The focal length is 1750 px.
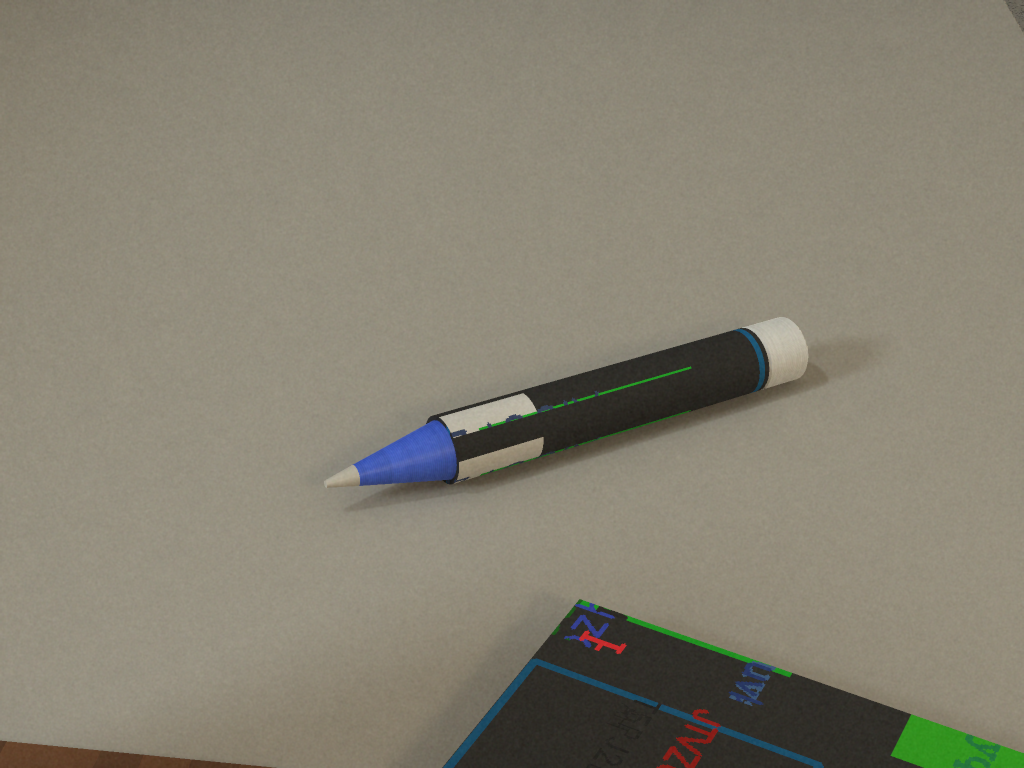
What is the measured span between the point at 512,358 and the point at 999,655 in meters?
0.168

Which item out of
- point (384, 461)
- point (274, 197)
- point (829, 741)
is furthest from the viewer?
point (274, 197)

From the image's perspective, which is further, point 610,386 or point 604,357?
point 604,357

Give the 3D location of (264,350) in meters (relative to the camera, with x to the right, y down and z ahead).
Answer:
(-0.071, -0.010, 0.502)

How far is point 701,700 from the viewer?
36.0 cm

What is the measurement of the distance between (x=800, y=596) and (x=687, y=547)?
3.1 cm

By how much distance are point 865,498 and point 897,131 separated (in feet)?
0.807

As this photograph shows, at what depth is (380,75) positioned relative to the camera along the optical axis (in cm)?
68.6

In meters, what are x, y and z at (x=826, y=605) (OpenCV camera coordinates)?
(0.073, 0.052, 0.408)

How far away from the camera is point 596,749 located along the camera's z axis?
34.6 centimetres

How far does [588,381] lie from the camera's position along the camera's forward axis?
457 millimetres

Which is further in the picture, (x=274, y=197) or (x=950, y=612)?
(x=274, y=197)

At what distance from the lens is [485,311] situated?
20.66 inches

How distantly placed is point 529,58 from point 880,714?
0.407 metres

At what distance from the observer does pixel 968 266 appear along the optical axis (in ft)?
1.834

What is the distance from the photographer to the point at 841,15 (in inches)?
29.98

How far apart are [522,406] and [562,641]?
0.087m

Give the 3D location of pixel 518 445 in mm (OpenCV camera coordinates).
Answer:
(2, 16, 444)

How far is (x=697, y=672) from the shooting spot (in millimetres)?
367

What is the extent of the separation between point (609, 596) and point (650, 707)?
5.4cm

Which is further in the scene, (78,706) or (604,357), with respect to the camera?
(604,357)

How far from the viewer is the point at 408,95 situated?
66.9cm

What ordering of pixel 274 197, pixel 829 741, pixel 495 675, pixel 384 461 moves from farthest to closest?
pixel 274 197
pixel 384 461
pixel 495 675
pixel 829 741
